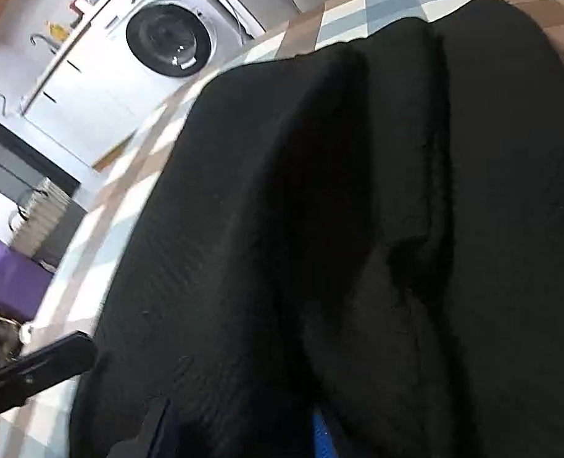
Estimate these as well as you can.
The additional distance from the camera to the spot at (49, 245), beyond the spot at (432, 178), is 135.6 cm.
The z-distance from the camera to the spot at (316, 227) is 14.8 cm.
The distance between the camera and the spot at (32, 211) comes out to 144.0 cm.
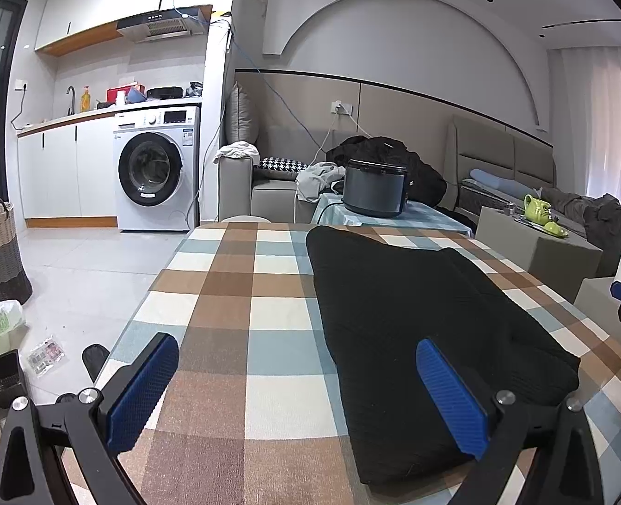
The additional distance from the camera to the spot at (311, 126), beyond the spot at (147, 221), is 39.7 cm.
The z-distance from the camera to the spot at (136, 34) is 157.2 cm.
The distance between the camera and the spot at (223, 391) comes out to 21.7 cm.
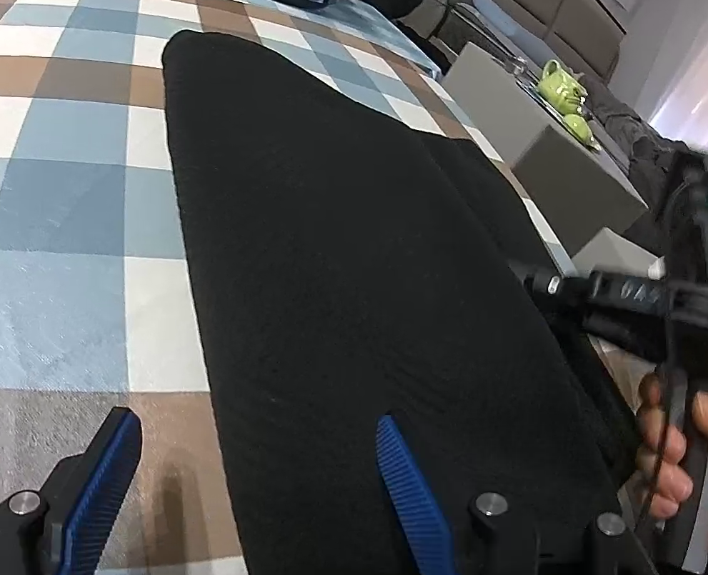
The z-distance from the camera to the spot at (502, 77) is 83.9 cm.
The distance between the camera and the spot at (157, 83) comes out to 29.3 cm.
